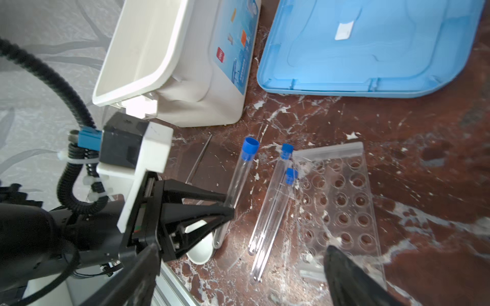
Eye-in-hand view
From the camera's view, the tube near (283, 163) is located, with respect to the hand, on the right.
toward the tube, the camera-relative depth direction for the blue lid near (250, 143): farther
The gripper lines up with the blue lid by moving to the right.
